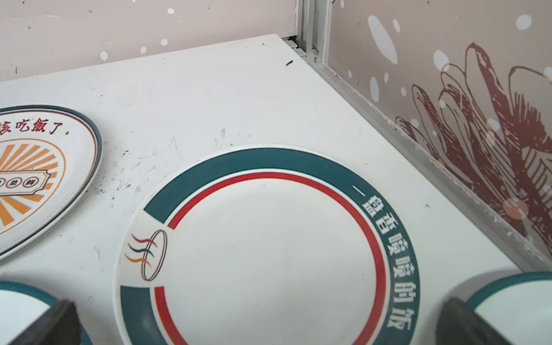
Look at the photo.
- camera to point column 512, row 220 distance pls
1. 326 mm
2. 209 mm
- 1. 326 mm
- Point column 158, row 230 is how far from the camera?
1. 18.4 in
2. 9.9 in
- 2. 9.9 in
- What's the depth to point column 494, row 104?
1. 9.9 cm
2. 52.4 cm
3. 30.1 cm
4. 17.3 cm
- 3. 30.1 cm
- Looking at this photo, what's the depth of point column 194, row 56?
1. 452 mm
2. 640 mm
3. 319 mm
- 1. 452 mm
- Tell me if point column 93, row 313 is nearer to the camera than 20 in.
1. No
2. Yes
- 2. Yes
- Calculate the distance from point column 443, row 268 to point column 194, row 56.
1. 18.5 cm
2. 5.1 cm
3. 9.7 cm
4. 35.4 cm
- 4. 35.4 cm
